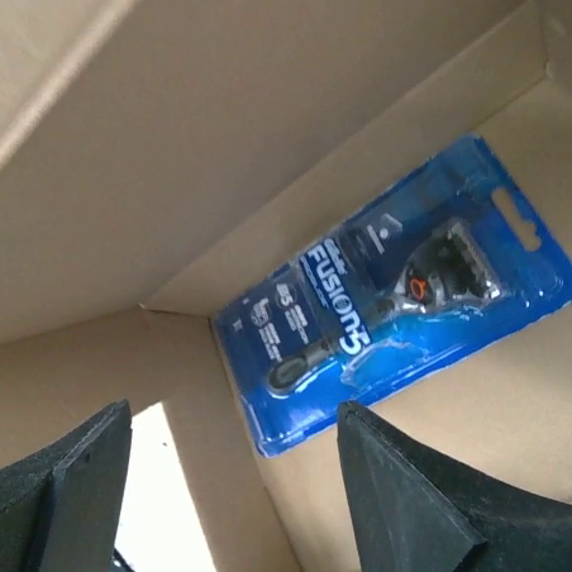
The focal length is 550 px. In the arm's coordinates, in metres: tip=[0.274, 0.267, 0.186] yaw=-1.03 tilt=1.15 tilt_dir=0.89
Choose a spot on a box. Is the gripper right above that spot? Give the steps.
Box: pixel (13, 168)
Spot straight below the gripper: (441, 407)
Gap right in the image ~ -0.033 m
Gap up in the image ~ 0.057 m
Image right, in the arm's axes = (cos(yaw), sin(yaw)) = (cos(-1.03), sin(-1.03)) = (0.515, -0.857)
Image up, in the arm's axes = (-sin(yaw), cos(yaw)) = (0.857, 0.515)
Move = gap right * image right + gap up * image up = -0.033 * (0.515, -0.857) + 0.057 * (0.857, 0.515) = (0.032, 0.058) m
Target = tip + move = (0.274, 0.267) + (0.032, 0.058) = (0.306, 0.325) m
Distance to move = sqrt(0.032**2 + 0.058**2) = 0.066 m
Lined up (within 0.02 m)? 0.066 >= 0.02, so no
